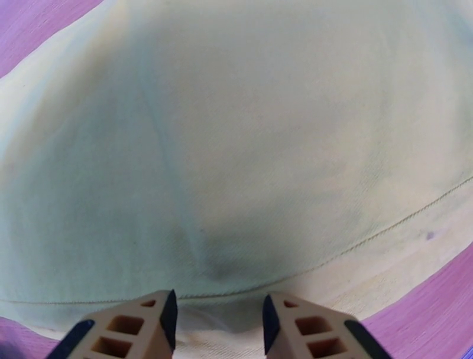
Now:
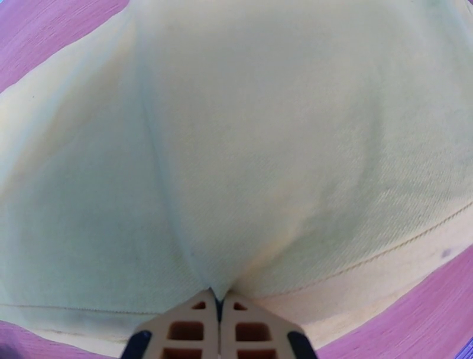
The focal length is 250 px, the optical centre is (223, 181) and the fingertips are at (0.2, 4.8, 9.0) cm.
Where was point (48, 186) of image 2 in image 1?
[39, 176]
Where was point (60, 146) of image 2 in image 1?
[49, 133]
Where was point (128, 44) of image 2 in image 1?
[116, 22]
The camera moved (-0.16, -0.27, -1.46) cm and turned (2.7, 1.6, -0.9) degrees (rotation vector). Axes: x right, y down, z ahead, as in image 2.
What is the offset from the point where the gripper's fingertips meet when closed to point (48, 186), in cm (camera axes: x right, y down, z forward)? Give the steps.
Same point in image 1: (39, 176)
Lens distortion: too large to triangulate
Depth ≈ 13.9 cm
Right of the camera ≈ -12.1 cm
Down from the camera ≈ 0.4 cm
From the fingertips = (right, down, depth) - fingertips = (-12.1, 0.4, 13.9) - (0.2, 4.8, 9.0) = (-12.3, -4.4, 4.9) cm
Would the fingertips close on that exact spot? no
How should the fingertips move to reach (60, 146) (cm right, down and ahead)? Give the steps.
Same point in image 1: (49, 133)
Lens distortion: too large to triangulate
Depth ≈ 14.0 cm
Right of the camera ≈ -11.1 cm
Down from the camera ≈ -2.4 cm
From the fingertips = (right, down, depth) - fingertips = (-11.1, -2.4, 14.0) - (0.2, 4.8, 9.0) = (-11.3, -7.2, 5.0) cm
Would the fingertips close on that exact spot? no
